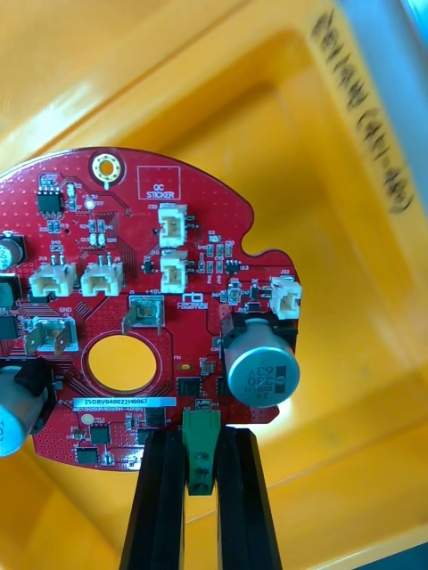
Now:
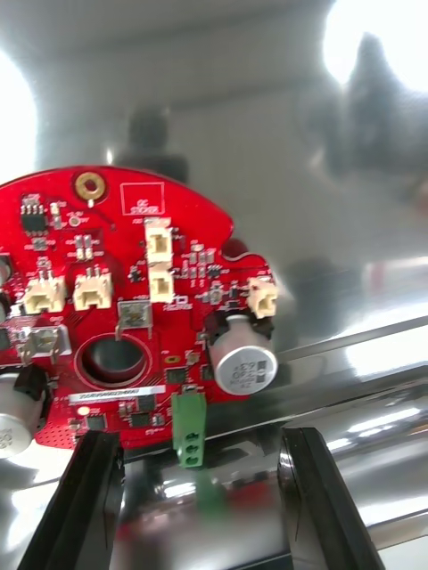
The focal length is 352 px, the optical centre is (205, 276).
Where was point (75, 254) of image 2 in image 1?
moved
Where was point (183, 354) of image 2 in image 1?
moved
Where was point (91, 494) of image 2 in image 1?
on the gripper
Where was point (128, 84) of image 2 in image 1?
out of view
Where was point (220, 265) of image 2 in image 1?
moved
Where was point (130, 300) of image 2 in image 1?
moved
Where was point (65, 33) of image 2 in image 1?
out of view
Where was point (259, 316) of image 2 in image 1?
moved
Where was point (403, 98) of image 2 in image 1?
out of view
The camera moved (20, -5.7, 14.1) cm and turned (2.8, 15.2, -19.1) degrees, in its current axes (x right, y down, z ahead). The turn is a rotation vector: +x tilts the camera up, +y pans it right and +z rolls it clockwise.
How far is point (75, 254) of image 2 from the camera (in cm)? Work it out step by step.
Same point in image 1: it moved, so can't triangulate
Depth by eye ≈ 8.2 cm
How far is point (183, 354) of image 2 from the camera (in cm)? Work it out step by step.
Same point in image 1: it moved, so can't triangulate
Depth by eye ≈ 10.1 cm
